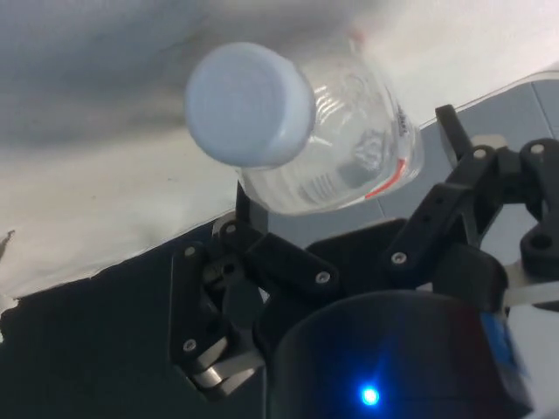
The camera sees the white cap at (250,105) at a depth of 135 mm.
The width across the white cap at (250,105) works out to 35 mm.
